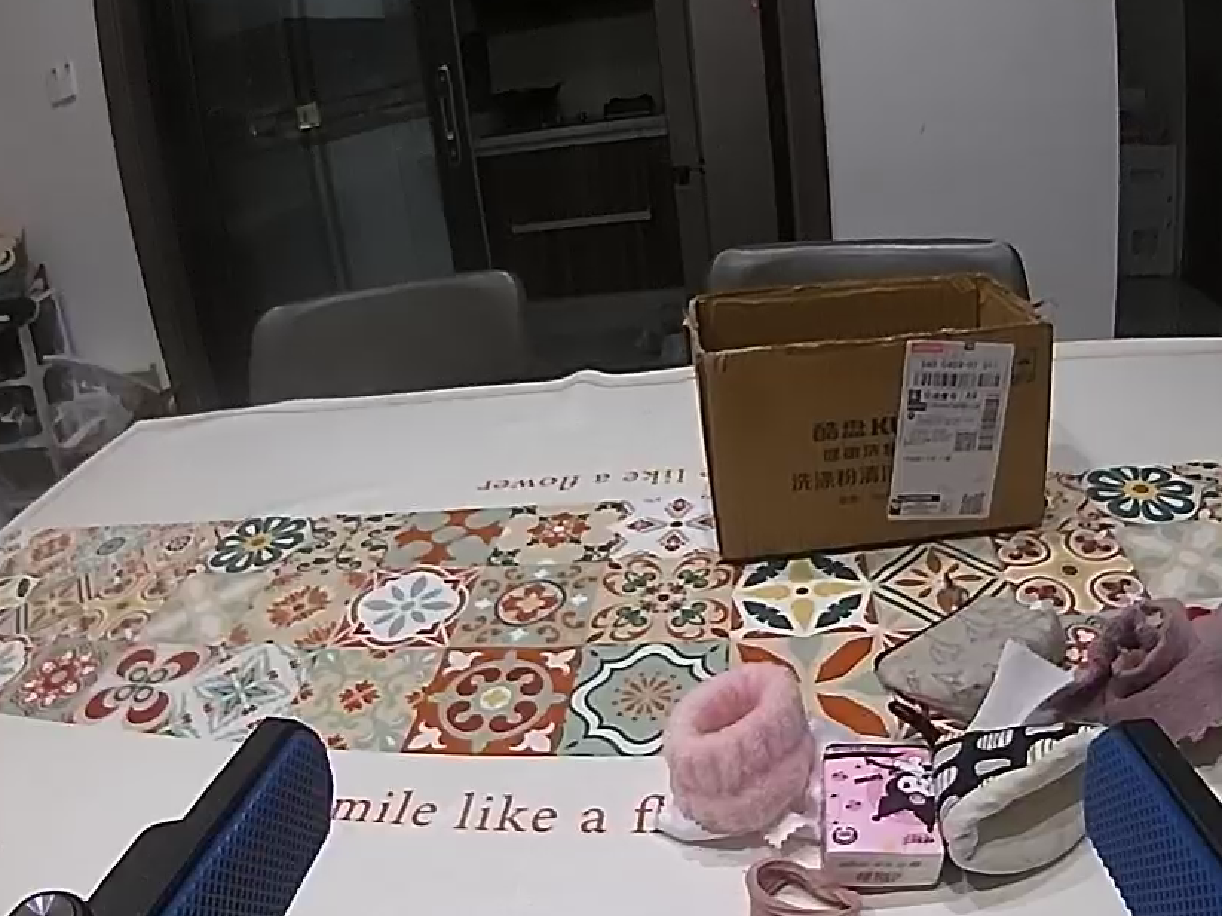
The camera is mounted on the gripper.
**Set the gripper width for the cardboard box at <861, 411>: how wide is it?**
22.9 centimetres

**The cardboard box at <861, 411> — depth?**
57.0 centimetres

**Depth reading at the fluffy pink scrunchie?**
38.5 centimetres

